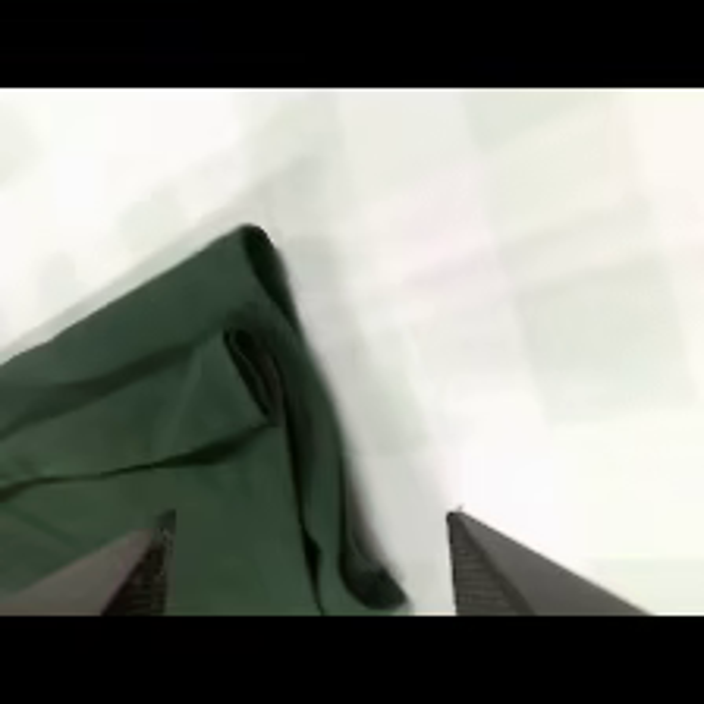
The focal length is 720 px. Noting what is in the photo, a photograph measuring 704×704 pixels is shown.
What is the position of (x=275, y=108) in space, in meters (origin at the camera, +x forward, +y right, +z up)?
(0.245, -0.010, 0.096)

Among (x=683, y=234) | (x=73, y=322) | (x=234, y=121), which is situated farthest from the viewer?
(x=73, y=322)

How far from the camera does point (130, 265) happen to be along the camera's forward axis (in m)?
0.317

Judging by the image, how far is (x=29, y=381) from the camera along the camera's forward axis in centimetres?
36.4

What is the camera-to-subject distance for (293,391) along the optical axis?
267mm

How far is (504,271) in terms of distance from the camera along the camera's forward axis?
8.22 inches

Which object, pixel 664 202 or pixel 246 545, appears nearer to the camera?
pixel 664 202

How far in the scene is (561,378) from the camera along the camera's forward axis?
206mm

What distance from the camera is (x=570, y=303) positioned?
0.653 feet

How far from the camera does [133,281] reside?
31.9 cm

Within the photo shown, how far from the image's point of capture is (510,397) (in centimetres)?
21.7

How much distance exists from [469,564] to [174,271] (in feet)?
0.548

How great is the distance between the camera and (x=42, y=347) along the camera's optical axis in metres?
0.352

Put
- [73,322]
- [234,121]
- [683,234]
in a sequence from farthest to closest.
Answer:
1. [73,322]
2. [234,121]
3. [683,234]

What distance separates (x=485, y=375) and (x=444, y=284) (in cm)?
3.1

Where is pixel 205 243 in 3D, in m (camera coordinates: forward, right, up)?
(0.284, -0.039, 0.058)

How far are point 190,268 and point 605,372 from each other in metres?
0.155

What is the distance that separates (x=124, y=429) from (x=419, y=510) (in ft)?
0.478

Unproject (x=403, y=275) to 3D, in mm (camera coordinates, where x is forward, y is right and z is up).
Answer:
(230, 31, 37)

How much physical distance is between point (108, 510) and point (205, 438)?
0.095 metres

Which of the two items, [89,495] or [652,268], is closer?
[652,268]

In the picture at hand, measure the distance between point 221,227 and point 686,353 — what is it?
0.167 m

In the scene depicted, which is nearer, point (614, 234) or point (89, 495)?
point (614, 234)
